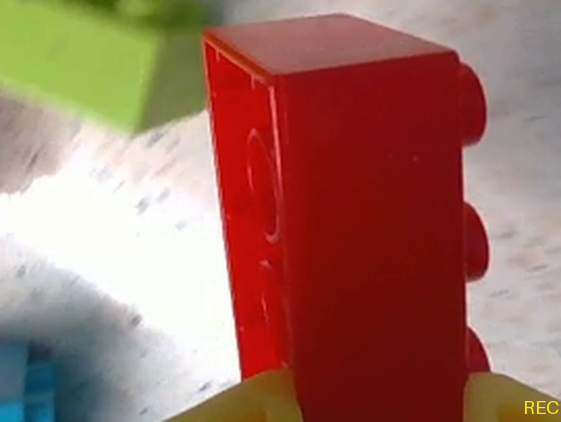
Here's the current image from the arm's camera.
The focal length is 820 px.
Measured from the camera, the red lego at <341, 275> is 8.3 cm away.
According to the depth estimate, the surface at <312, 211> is 8.1 cm from the camera.
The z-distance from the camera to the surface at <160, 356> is 19.6 cm.
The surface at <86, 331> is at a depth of 20.0 cm.
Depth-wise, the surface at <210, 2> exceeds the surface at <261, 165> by 7.8 cm.
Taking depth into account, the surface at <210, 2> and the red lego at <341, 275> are 10.4 cm apart.
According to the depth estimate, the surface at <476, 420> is 7.9 cm from the camera.
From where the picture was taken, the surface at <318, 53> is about 8.5 cm away.
